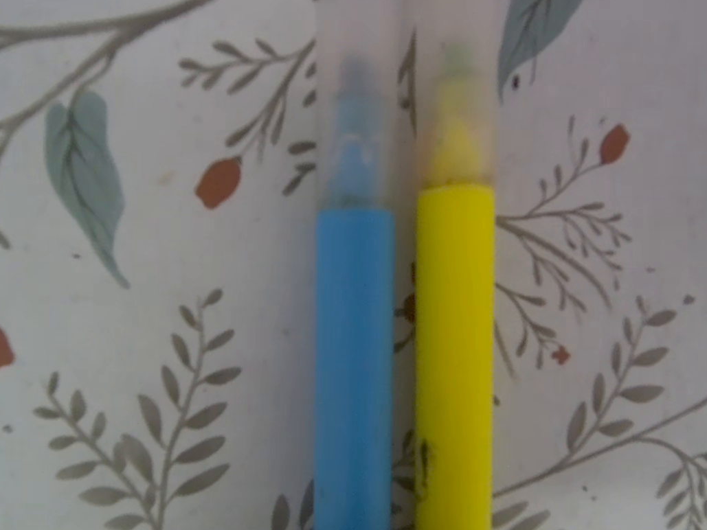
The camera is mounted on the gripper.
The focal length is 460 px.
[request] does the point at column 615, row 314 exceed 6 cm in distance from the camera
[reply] yep
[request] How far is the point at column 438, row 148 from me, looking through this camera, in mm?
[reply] ~94 mm
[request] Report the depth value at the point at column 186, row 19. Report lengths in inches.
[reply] ~3.5 in
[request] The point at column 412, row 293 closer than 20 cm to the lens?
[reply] yep
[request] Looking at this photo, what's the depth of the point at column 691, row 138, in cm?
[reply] ~10.7 cm
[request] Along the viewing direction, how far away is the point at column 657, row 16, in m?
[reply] ~0.106 m
